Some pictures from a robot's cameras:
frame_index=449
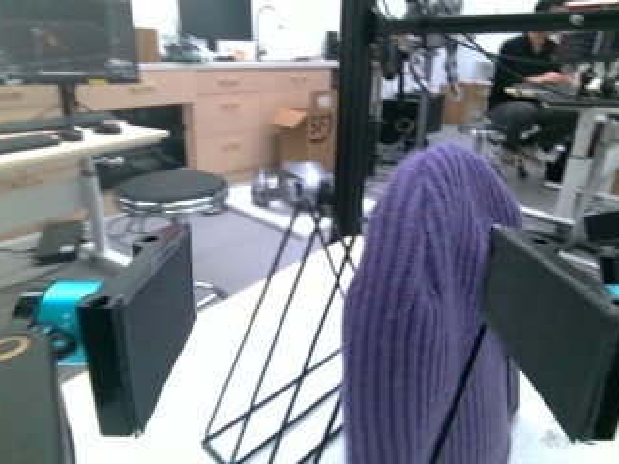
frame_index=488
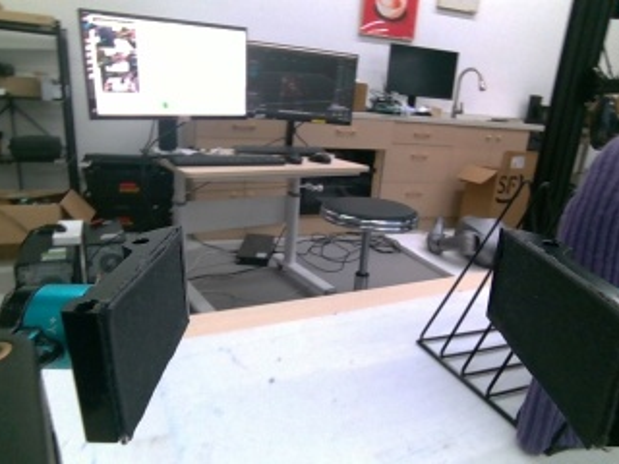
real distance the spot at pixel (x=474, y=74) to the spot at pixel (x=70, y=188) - 3.27 meters.
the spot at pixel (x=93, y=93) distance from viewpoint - 1.47 meters.
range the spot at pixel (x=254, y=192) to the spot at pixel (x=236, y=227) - 0.62 meters.
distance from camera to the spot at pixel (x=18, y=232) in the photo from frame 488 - 2.13 meters.
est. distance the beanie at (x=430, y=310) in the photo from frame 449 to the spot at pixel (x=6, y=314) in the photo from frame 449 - 1.85 meters.
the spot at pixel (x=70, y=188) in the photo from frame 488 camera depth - 2.68 meters.
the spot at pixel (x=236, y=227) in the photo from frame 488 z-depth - 2.00 meters.
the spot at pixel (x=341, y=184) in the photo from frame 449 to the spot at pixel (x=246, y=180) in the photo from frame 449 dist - 1.84 meters.
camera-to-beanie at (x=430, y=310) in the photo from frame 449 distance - 0.18 meters.
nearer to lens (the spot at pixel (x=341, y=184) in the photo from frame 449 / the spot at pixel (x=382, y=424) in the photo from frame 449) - The spot at pixel (x=382, y=424) in the photo from frame 449.
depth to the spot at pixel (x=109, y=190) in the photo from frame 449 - 2.46 meters.
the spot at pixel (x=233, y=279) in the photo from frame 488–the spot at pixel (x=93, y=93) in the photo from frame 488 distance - 1.07 meters.
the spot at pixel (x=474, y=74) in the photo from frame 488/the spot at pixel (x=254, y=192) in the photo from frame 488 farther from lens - The spot at pixel (x=474, y=74) in the photo from frame 488.
